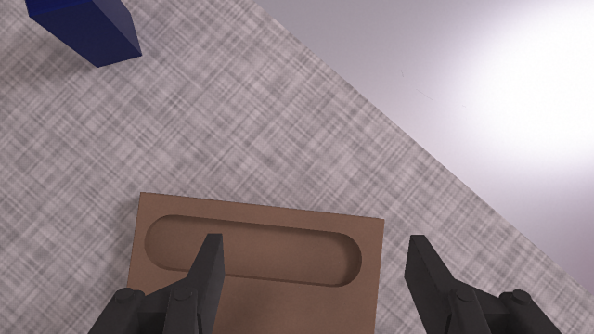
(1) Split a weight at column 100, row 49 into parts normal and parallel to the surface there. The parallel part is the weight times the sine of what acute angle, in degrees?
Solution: 90
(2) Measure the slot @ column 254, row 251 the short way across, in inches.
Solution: 1.0
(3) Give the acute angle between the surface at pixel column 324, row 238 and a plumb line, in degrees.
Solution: 90
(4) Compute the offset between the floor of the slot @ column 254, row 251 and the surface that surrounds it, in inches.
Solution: 0.3
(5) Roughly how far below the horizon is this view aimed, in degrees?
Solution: 84
